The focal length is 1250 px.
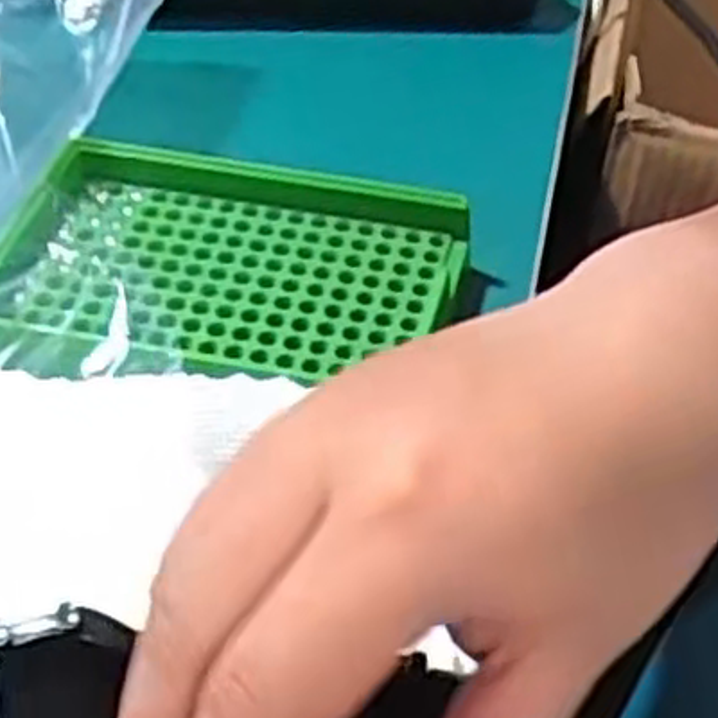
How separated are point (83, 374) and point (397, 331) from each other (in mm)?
92

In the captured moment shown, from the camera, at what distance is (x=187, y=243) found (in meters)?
0.405

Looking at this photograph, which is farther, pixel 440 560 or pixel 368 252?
pixel 368 252

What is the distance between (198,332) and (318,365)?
0.128 feet

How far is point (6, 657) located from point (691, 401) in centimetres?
14.5

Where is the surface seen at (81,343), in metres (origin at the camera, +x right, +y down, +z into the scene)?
(-0.078, -0.004, 0.360)

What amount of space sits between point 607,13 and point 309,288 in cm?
22.6

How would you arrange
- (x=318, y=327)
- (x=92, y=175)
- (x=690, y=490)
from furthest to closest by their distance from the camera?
(x=92, y=175), (x=318, y=327), (x=690, y=490)

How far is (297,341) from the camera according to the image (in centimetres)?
37.3

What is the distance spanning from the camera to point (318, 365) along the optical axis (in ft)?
1.200

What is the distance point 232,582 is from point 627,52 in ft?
1.168

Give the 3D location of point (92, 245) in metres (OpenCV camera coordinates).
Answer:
(-0.085, -0.036, 0.404)

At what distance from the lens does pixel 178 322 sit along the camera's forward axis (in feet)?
1.248

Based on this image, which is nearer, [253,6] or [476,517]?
[476,517]

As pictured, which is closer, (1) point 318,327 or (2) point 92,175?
(1) point 318,327

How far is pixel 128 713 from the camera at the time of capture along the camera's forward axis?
0.220 m

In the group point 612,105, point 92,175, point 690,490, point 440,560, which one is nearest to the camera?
point 440,560

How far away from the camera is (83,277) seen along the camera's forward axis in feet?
1.285

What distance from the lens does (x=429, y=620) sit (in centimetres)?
19.9

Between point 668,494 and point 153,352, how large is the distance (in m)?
0.184

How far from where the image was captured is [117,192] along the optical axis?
0.425 metres

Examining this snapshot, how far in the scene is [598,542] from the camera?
0.207 m

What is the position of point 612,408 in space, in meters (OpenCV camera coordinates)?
(0.044, 0.009, 0.216)
